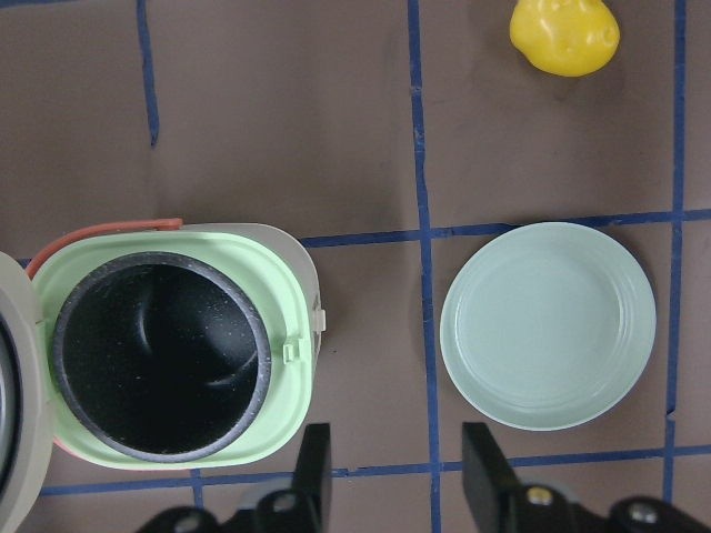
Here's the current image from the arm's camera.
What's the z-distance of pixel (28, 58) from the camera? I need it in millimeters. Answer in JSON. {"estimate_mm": 462}
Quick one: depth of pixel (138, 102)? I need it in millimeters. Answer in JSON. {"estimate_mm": 467}
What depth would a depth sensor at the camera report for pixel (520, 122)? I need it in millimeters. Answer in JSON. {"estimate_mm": 466}
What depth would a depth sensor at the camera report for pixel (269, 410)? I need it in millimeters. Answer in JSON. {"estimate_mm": 318}
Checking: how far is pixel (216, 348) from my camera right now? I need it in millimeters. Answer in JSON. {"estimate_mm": 446}
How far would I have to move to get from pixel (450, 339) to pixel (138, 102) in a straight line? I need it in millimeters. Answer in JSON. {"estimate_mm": 360}
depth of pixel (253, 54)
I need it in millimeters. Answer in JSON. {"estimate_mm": 459}
